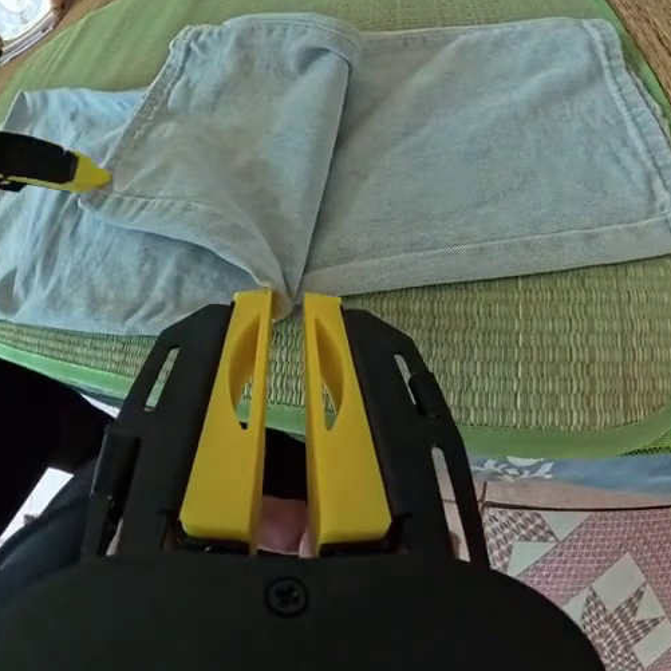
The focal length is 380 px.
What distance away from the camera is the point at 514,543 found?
2.853ft

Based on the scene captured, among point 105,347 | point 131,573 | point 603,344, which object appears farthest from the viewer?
point 105,347

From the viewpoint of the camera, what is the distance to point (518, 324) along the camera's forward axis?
243mm

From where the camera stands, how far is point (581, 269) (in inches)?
9.29

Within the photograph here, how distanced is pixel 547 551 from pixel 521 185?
39.63 inches

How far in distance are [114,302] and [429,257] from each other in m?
0.28

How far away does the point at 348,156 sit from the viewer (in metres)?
0.28

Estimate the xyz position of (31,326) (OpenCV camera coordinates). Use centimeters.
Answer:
(-36.3, -0.5, 35.8)

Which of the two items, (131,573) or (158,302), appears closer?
(131,573)

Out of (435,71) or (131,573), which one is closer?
(131,573)

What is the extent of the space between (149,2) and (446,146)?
2.534 ft

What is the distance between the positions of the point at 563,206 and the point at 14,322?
59.6 centimetres

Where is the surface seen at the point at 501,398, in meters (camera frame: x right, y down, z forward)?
(0.109, 0.042, 0.236)

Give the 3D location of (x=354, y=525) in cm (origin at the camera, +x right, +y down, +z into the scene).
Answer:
(0.4, 3.4, 6.4)

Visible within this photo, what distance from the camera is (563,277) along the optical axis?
0.785ft

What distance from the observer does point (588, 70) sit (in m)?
0.25

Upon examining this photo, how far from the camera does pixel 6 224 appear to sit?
41.8 cm

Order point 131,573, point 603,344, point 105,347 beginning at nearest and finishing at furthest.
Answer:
point 131,573, point 603,344, point 105,347

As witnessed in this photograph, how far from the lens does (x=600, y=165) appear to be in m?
0.24

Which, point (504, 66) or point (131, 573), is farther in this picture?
point (504, 66)

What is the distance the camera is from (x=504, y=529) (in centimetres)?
88.4

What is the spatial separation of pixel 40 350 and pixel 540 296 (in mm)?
495

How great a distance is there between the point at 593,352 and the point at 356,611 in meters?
0.25
